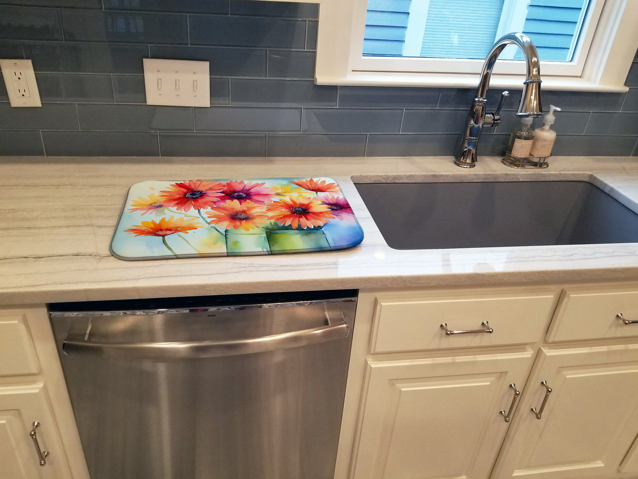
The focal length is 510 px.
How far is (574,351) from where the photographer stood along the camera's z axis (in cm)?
119

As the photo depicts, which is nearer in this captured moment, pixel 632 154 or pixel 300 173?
pixel 300 173

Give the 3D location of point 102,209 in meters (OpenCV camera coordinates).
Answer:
(-0.47, -0.07, 1.12)

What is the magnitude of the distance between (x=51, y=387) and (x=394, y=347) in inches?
27.4

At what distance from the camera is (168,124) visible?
1354 mm

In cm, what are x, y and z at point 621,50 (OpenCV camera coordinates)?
(87, -54, 147)

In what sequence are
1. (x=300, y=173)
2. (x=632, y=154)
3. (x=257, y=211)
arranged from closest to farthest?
(x=257, y=211) → (x=300, y=173) → (x=632, y=154)

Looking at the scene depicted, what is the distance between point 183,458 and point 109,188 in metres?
0.64

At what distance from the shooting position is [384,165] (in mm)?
1449

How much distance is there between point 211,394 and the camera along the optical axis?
41.6 inches

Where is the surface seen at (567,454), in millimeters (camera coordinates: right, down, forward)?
(667, 578, 1376)

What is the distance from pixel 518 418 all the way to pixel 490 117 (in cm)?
79

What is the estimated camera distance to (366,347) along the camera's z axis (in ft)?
3.60

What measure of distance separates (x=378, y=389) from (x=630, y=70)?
120 cm

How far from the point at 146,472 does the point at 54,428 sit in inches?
8.9

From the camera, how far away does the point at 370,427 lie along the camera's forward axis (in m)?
1.20

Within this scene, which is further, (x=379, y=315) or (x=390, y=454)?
(x=390, y=454)

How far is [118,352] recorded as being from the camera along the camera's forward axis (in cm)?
94

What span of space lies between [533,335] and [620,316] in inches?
8.0

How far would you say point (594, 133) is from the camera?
5.19ft

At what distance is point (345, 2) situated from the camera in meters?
1.27

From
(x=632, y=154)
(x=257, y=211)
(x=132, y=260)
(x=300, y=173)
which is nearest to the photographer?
(x=132, y=260)

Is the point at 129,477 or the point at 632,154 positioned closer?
the point at 129,477
